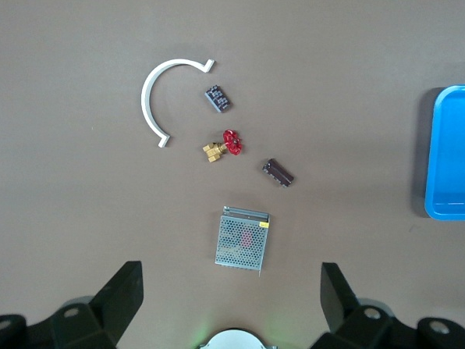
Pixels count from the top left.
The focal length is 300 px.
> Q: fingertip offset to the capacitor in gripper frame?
right: 6.6 centimeters; up: 0.6 centimeters; forward: 44.5 centimeters
